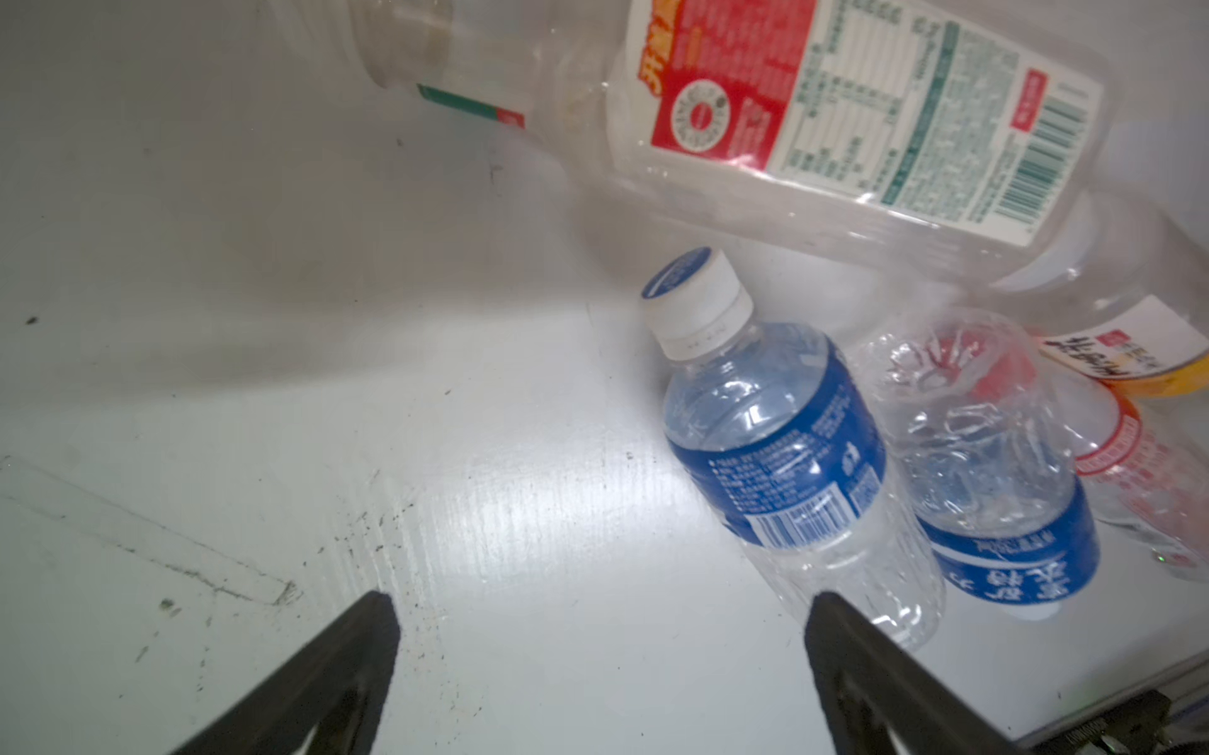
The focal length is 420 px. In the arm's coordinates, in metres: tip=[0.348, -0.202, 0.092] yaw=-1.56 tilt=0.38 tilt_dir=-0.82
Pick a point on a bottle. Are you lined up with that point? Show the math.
Bottle: at (774, 441)
Going straight down, the gripper lands at: (542, 472)
Offset right in the picture ~ 0.056 m
Offset up in the picture ~ 0.027 m
Picture right, in the arm's axes = (cos(yaw), sin(yaw)) = (cos(-1.56), sin(-1.56)) = (0.011, -1.000)
Picture up, in the arm's axes = (-sin(yaw), cos(yaw)) = (1.000, 0.011)
Move = offset right * picture right + offset up * picture up = 0.056 * (0.011, -1.000) + 0.027 * (1.000, 0.011) = (0.028, -0.056) m
Target = tip + move = (0.348, -0.202) + (0.028, -0.056) = (0.376, -0.258) m
Length of the move = sqrt(0.028**2 + (-0.056)**2) = 0.063 m
Lined up (within 0.02 m)? 0.063 >= 0.02, so no
